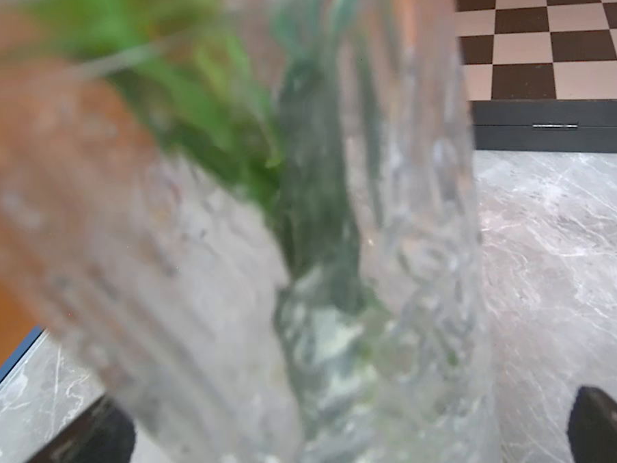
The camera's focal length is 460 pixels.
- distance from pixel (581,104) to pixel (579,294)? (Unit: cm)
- 9.9 centimetres
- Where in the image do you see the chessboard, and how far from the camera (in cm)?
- (600,35), 26.1 centimetres
